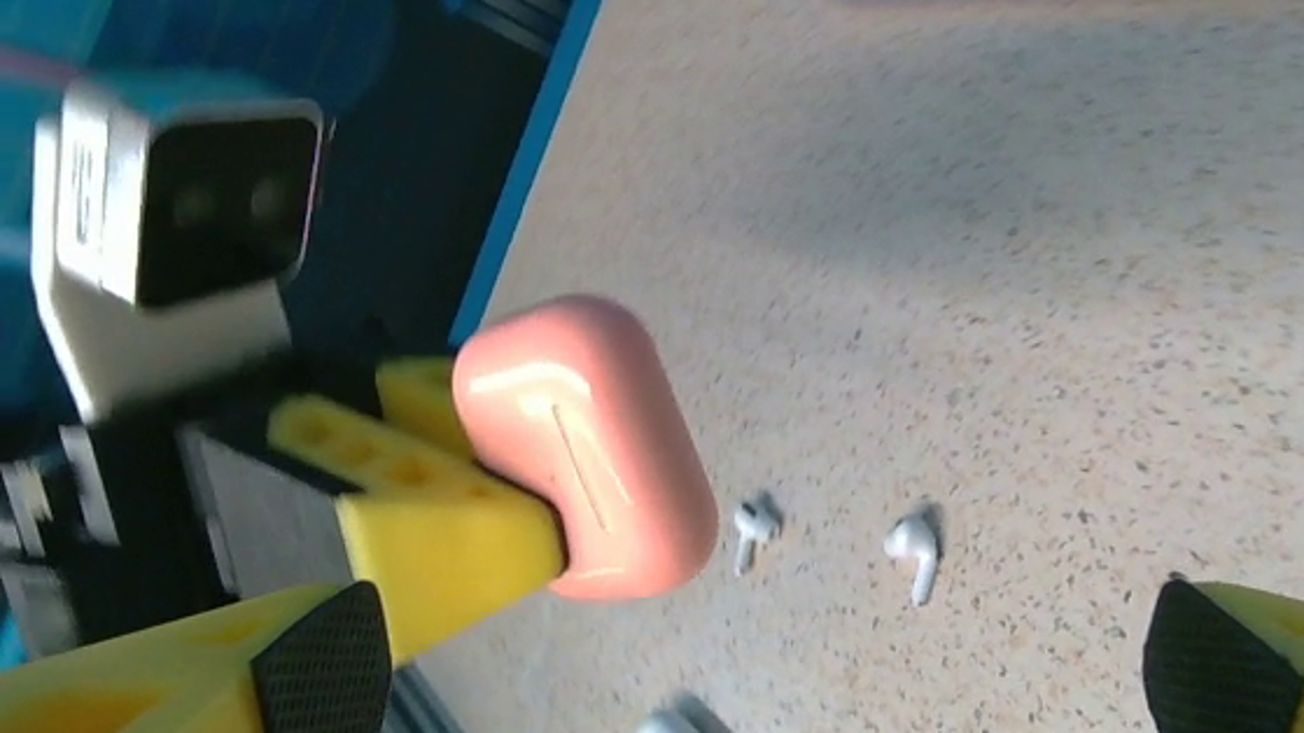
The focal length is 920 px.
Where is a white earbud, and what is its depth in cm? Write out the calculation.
Location: (910, 538)
Opposite edges: (899, 521), (932, 585)
Size in the image = sqrt((932 - 899)**2 + (585 - 521)**2) = 72 px
True size ~ 2.7 cm
Distance from the camera = focal length * true size / size in the image = 920 * 2.7 / 72 = 34.5 cm
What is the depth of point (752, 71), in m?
0.550
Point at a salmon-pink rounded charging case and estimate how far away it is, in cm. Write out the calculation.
Location: (568, 409)
Opposite edges: (529, 312), (643, 596)
Size in the image = sqrt((643 - 529)**2 + (596 - 312)**2) = 306 px
True size ~ 5.7 cm
Distance from the camera = focal length * true size / size in the image = 920 * 5.7 / 306 = 17.1 cm
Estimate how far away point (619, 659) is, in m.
0.467
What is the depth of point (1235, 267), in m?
0.302
